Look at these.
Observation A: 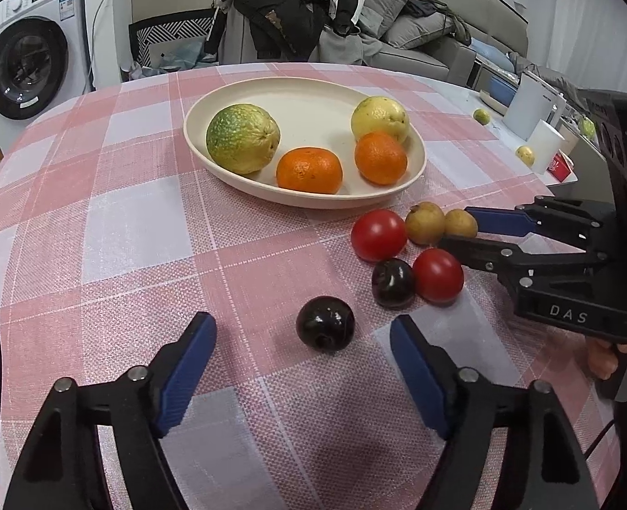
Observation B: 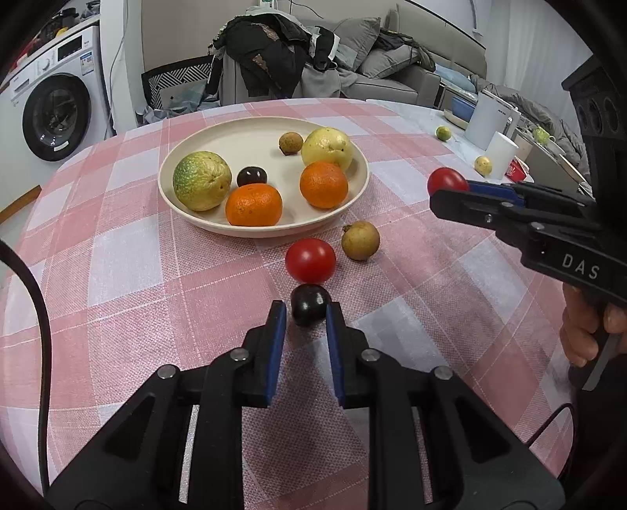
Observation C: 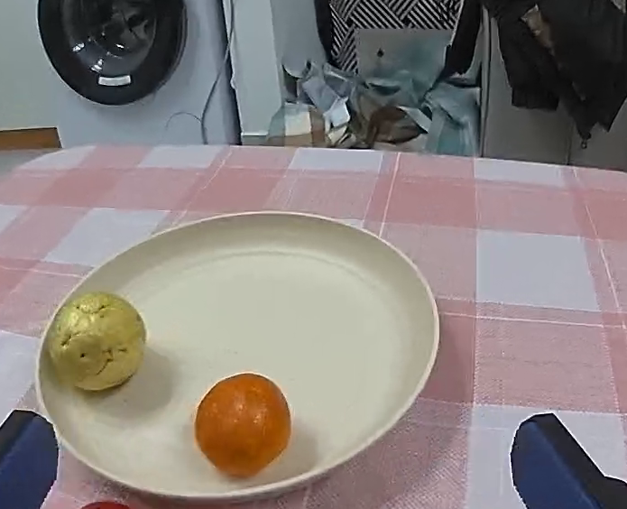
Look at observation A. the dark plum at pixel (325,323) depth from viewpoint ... 11 centimeters
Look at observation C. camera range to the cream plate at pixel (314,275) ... 31 centimeters
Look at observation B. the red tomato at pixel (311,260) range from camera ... 14 centimeters
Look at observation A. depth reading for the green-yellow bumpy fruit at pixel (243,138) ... 15 centimeters
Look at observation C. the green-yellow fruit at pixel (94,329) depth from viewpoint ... 23 centimeters
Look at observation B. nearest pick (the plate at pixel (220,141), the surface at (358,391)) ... the surface at (358,391)
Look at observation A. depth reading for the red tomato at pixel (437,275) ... 14 centimeters
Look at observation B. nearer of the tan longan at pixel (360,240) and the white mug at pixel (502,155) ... the tan longan
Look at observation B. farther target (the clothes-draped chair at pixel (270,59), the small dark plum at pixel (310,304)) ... the clothes-draped chair
